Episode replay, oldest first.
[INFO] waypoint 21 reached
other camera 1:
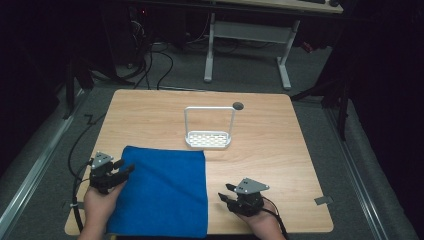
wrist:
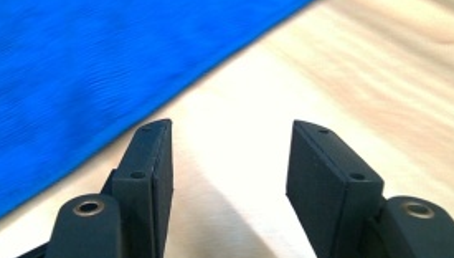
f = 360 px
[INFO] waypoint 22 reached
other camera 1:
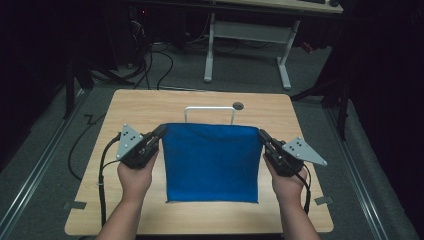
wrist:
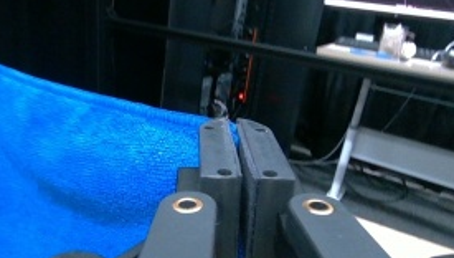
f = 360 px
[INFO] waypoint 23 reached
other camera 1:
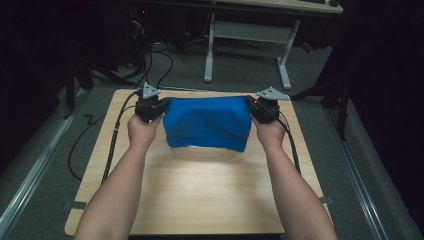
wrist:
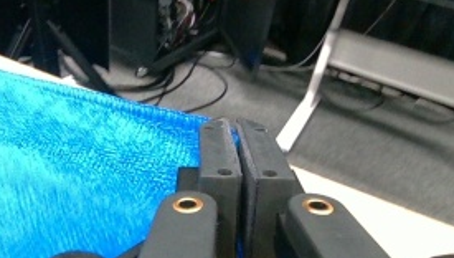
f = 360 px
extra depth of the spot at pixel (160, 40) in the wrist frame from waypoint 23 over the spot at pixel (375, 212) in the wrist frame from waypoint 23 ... 122 cm
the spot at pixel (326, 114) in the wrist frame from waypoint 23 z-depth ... 164 cm
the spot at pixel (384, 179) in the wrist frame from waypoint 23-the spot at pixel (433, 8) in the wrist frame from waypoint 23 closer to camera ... the spot at pixel (384, 179) in the wrist frame from waypoint 23
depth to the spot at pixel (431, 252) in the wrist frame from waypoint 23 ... 33 cm
